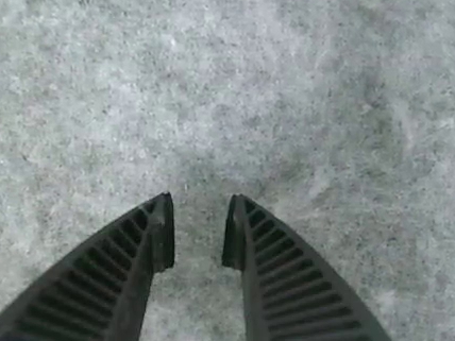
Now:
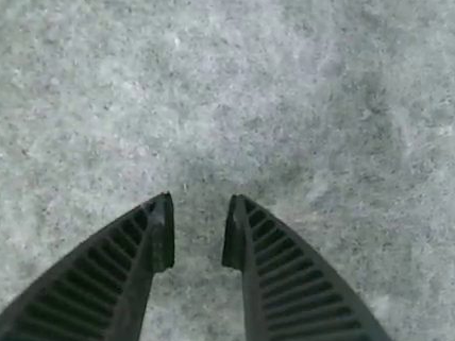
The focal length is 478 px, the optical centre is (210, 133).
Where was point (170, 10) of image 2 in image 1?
[165, 11]
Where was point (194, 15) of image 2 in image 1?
[189, 16]
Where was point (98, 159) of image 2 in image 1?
[98, 163]
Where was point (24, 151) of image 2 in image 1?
[25, 157]
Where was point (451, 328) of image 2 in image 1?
out of view
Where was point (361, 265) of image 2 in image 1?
[366, 260]
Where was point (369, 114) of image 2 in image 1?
[369, 108]
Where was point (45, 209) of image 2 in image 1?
[47, 214]
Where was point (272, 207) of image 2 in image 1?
[274, 205]
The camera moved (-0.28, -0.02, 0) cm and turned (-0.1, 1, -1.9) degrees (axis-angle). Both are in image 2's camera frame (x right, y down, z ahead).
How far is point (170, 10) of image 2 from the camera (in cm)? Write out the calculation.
Match in image 1: (165, 11)
Lens distortion: small
With the camera's turn undone = (165, 11) rotated by (0.1, -1, 1.9) degrees = (161, 8)
Parallax in x = 161 - 170 = -9 px, too small to triangulate
Depth ≈ 15.3 cm
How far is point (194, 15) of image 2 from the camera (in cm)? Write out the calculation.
Match in image 1: (189, 16)
Lens distortion: small
With the camera's turn undone = (189, 16) rotated by (0.1, -1, 1.9) degrees = (185, 14)
Parallax in x = 185 - 194 = -9 px, too small to triangulate
Depth ≈ 15.4 cm
